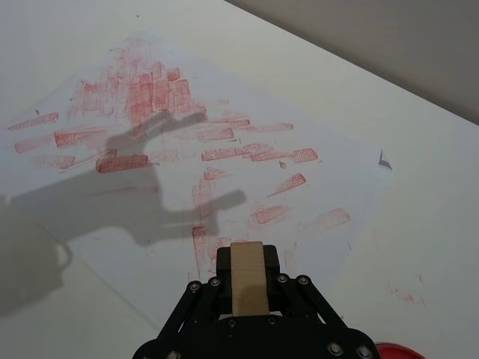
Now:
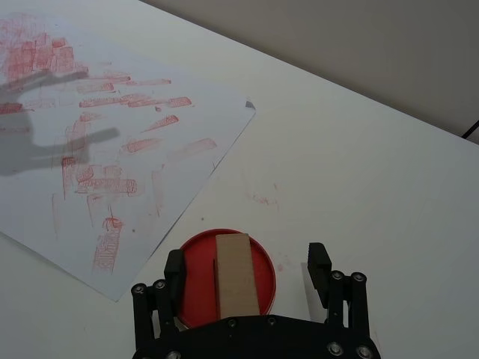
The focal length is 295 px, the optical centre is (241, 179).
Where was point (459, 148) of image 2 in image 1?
out of view
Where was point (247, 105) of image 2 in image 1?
[381, 163]
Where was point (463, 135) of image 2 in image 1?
out of view
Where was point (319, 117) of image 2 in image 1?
[467, 182]
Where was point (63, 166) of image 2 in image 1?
[194, 238]
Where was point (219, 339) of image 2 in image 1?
on the gripper
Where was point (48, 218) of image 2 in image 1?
hidden
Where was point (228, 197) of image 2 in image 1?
[368, 289]
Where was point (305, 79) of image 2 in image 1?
[447, 124]
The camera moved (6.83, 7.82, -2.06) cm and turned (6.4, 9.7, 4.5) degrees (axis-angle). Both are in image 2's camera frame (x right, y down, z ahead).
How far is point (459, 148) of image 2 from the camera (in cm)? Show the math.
Match in image 1: out of view, so can't triangulate
Depth: about 28.9 cm
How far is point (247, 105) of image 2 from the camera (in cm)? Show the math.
Match in image 1: (381, 163)
Lens distortion: small
Corrected for the turn = (381, 163) rotated by (-6.4, -9.7, -4.5) degrees = (323, 188)
Parallax in y = 188 - 105 = 83 px
Pixels from centre = 188 - 179 = 9 px
Depth = (focal length * move down - pixels from centre * move ahead) / parallax = (295 * 7.82 - 9 * (-2.06)) / 83 = (2306.9 - (-18.54)) / 83 = 2325.44 / 83 = 28.0 cm
